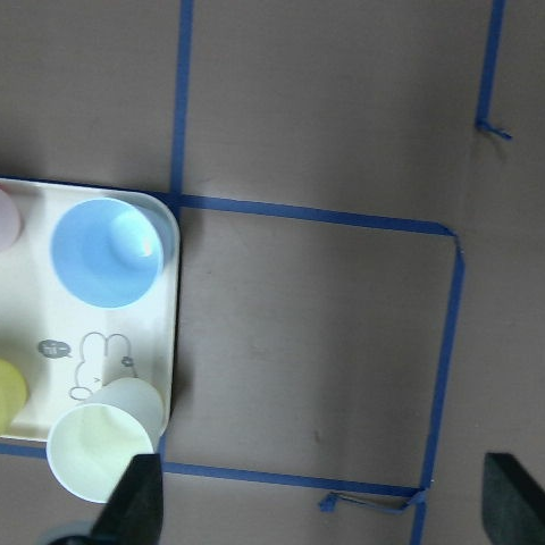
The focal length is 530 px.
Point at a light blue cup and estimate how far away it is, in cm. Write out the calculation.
Position in the image: (106, 239)
Endpoints: (93, 198), (120, 306)
Apparent span = √((120 − 93)² + (306 − 198)²) = 111 px
Real span ≈ 8.5 cm
Depth = focal length × real span ÷ apparent span = 530 × 8.5 ÷ 111 = 40.6 cm
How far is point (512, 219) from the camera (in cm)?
43.6
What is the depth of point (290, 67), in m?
0.414
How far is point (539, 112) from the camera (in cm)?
42.1
